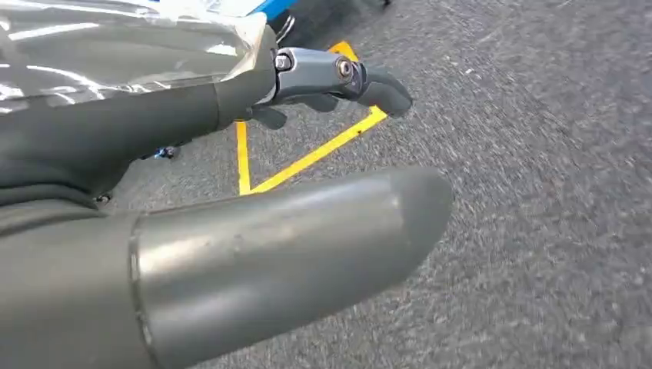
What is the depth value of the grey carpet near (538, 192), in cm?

about 55.1 centimeters

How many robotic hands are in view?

There is one robotic hand in view.

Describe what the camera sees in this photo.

A dark grey robotic hand reaches in from the left, with clear plastic over part of it and a jointed metal finger visible. Below it is a speckled grey floor marked with yellow tape. A bit of something blue shows at the top edge.

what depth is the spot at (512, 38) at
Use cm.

about 71.7 centimeters

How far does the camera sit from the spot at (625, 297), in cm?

about 43.8 centimeters

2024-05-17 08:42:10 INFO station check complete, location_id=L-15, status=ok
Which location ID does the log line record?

The log line records location ID L-15.

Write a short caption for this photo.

Robotic hand above a grey floor

